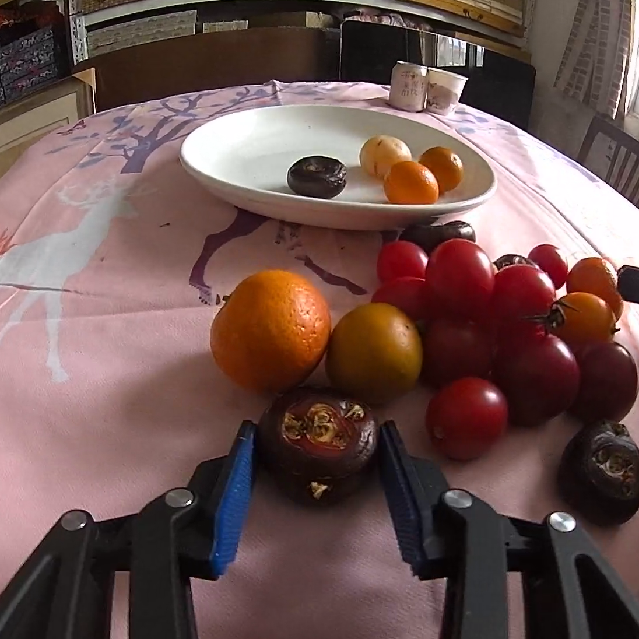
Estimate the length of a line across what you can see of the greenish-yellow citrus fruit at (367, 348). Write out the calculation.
True size: about 3.5 cm
Edges: (331, 333), (420, 372)
Size in the image = sqrt((420 - 331)^2 + (372 - 333)^2) = 97 px
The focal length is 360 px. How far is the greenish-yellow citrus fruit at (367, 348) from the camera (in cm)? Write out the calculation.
Depth = focal length * true size / size in the image = 360 * 3.5 / 97 = 13.0 cm
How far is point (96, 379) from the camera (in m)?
0.138
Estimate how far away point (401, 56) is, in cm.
206.2
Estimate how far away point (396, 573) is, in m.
0.093
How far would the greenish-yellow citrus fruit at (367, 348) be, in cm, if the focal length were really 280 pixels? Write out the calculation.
Depth = focal length * true size / size in the image = 280 * 3.5 / 97 = 10.1 cm
